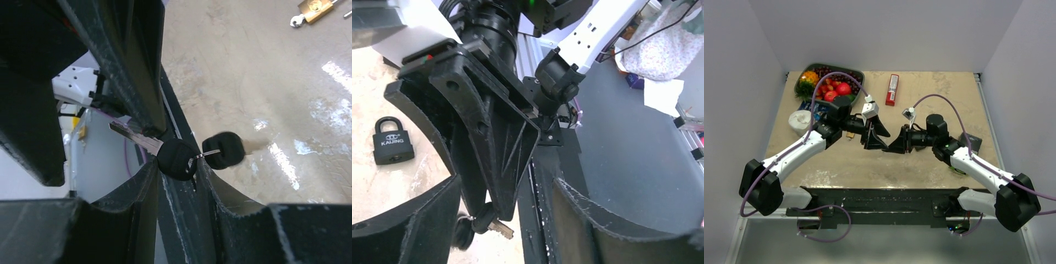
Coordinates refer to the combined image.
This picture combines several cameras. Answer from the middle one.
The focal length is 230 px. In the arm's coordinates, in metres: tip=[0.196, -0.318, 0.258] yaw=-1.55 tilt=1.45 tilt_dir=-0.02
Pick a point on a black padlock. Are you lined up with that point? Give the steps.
Black padlock: pixel (393, 142)
Where the gripper would land, going straight down: (495, 199)
Error right in the picture ≈ -0.134 m
Error up in the picture ≈ 0.146 m
Picture right, in the arm's axes = (cos(yaw), sin(yaw)) = (cos(-1.55), sin(-1.55)) = (0.021, -1.000)
Picture up, in the arm's axes = (-sin(yaw), cos(yaw)) = (1.000, 0.021)
Move = error right × picture right + error up × picture up = -0.134 × (0.021, -1.000) + 0.146 × (1.000, 0.021) = (0.143, 0.137) m
Goal = tip + move = (0.196, -0.318) + (0.143, 0.137) = (0.339, -0.181) m
Distance to move = √(0.143² + 0.137²) = 0.198 m
Lined up (within 0.02 m)? 0.198 ≥ 0.02, so no
